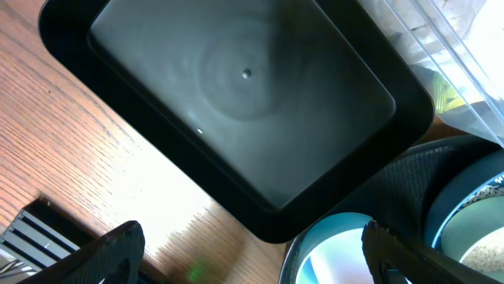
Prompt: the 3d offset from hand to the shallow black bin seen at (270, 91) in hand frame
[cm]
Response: right 1.5 / up 1.0 / forward 16.3

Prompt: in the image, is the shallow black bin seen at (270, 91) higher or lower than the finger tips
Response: higher

